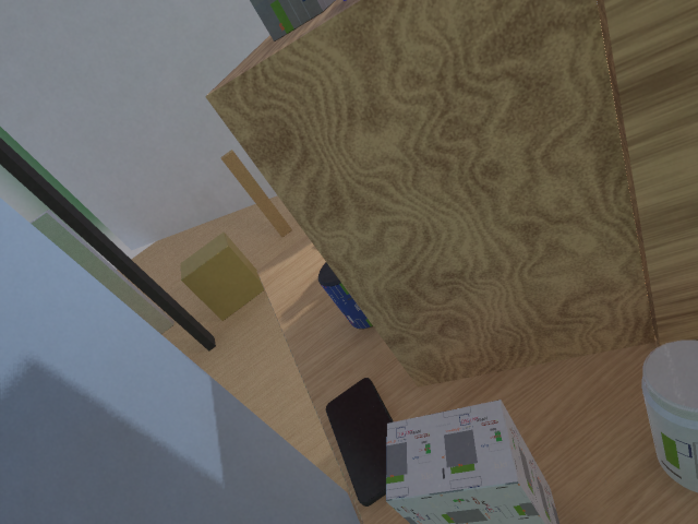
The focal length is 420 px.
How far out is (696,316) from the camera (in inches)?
15.86

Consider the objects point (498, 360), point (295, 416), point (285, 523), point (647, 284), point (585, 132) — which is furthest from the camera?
point (295, 416)

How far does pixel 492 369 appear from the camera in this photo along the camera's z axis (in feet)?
1.660

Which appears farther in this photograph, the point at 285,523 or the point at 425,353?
the point at 285,523

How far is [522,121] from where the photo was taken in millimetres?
312

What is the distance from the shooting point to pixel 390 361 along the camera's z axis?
603 millimetres

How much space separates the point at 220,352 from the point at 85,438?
202.7 cm

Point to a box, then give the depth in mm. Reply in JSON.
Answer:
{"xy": [465, 469], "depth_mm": 288}

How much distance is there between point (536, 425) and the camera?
44.2 cm

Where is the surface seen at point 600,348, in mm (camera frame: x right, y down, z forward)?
(272, 94, 459)

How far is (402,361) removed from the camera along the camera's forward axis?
1.701 ft

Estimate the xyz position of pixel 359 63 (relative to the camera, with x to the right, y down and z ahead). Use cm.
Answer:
(0.7, -14.0, 30.0)

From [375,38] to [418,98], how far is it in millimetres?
51

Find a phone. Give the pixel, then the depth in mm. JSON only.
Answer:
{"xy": [362, 438], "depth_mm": 526}

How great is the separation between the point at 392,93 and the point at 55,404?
0.596 meters

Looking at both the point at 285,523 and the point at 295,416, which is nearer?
the point at 285,523

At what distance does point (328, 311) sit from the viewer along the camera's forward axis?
0.761m

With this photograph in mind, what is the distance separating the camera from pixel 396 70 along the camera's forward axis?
0.300 meters

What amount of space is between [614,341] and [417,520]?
286mm
